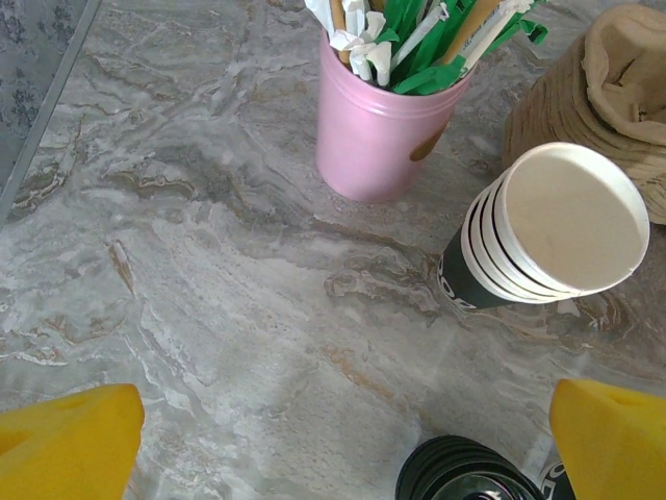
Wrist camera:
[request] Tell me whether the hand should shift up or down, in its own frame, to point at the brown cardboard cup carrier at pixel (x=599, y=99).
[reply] up
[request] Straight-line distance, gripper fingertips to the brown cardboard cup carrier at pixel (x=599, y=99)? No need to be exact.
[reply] 0.27 m
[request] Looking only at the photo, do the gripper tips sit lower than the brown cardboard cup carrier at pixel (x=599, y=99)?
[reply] yes
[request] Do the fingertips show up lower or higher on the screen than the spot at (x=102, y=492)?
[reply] higher
